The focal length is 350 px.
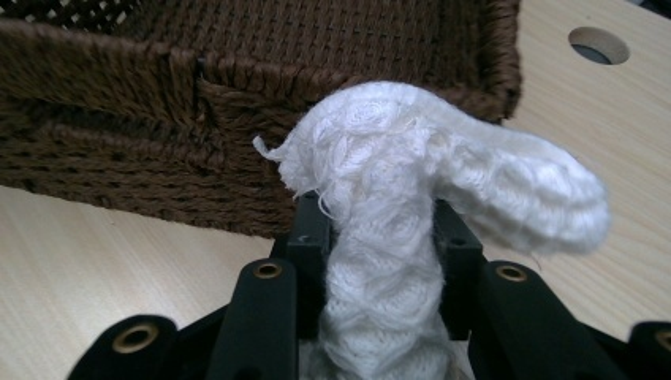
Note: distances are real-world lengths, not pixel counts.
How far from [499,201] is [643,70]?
309 mm

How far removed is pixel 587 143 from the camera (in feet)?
0.789

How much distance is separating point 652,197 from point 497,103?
217 mm

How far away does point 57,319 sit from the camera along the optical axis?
0.170 m

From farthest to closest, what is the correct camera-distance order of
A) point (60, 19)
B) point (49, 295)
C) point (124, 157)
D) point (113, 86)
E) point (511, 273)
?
1. point (60, 19)
2. point (49, 295)
3. point (124, 157)
4. point (113, 86)
5. point (511, 273)

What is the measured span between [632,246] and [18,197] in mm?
364

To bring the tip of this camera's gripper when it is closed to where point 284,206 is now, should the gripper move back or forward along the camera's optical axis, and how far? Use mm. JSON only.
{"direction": "forward", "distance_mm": 46}

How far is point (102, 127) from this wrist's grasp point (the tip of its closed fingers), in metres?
0.112

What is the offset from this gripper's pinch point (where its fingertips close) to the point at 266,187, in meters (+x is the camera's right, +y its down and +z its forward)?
(-0.038, -0.007, 0.033)

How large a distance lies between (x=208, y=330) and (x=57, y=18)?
26.4 cm

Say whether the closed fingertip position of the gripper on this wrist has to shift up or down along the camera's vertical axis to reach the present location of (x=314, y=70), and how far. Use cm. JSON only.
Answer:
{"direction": "up", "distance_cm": 3.5}

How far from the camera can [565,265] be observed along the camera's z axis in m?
0.195

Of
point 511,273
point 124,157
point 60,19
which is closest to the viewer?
point 511,273

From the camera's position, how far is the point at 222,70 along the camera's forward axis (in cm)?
9.0

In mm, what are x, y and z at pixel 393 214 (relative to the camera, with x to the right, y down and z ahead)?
(12, 5, 73)

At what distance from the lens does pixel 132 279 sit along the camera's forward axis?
18.2 cm

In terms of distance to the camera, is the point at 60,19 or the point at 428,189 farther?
the point at 60,19

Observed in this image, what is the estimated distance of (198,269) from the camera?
186 millimetres

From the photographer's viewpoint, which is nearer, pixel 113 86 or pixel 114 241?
pixel 113 86

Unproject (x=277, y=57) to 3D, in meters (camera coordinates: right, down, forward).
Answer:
(-0.043, -0.100, 0.260)

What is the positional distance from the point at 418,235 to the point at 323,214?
0.94 inches

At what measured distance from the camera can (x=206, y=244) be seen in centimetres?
19.3

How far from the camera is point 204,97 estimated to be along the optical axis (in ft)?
0.326

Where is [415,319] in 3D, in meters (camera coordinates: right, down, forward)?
(0.016, 0.026, 0.068)

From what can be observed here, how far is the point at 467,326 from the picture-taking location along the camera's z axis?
0.246ft

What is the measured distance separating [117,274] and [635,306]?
0.279 m

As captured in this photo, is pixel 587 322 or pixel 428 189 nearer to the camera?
pixel 428 189
